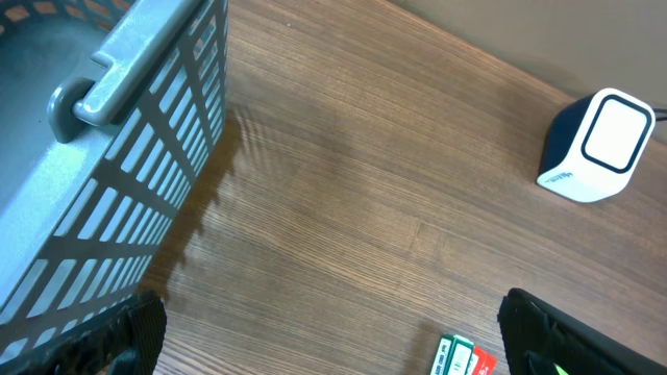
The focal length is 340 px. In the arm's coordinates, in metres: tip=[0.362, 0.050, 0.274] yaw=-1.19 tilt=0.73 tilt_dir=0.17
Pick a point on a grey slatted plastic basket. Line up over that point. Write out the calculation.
Grey slatted plastic basket: at (115, 64)
Where the gripper would land: (283, 283)
Error right in the image ≈ -0.075 m
Error up in the image ≈ 0.082 m
Image right, in the arm's axes = (cos(yaw), sin(yaw)) = (cos(-1.19), sin(-1.19)) = (0.372, -0.928)
Image up, in the arm's axes = (-sin(yaw), cos(yaw)) = (0.928, 0.372)
Move = error right × image right + error up × image up = -0.075 × (0.372, -0.928) + 0.082 × (0.928, 0.372) = (0.048, 0.100) m
New position = tip + move = (0.362, 0.050) + (0.048, 0.100) = (0.410, 0.150) m
Length of the move = √(0.048² + 0.100²) = 0.111 m
Lined up to begin with (within 0.02 m)? 0.111 ≥ 0.02, so no
